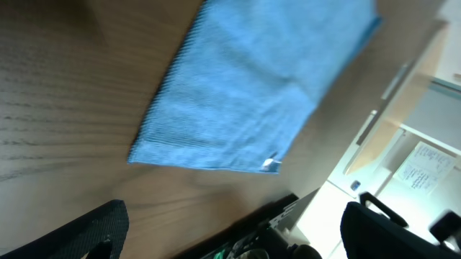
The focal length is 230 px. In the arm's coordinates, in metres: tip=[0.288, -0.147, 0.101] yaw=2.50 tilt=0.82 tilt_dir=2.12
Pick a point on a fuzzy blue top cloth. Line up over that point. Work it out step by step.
Fuzzy blue top cloth: pixel (268, 50)
Spot straight below the gripper: (113, 101)
Error right in the image ≈ 0.155 m
Error up in the image ≈ -0.009 m (measured parallel to the ground, though from here the point appears above the landing spot)
Image right, in the arm's axes = (cos(yaw), sin(yaw)) = (cos(2.50), sin(2.50)) = (-0.801, 0.598)
Image up, in the arm's axes = (-sin(yaw), cos(yaw)) = (-0.598, -0.801)
Move = error right × image right + error up × image up = 0.155 × (-0.801, 0.598) + (-0.009) × (-0.598, -0.801) = (-0.119, 0.100) m
Goal = tip + move = (0.288, -0.147) + (-0.119, 0.100) = (0.169, -0.047) m
Length of the move = √((-0.119)² + 0.100²) = 0.155 m
Already lined up (within 0.02 m)? 0.155 ≥ 0.02, so no
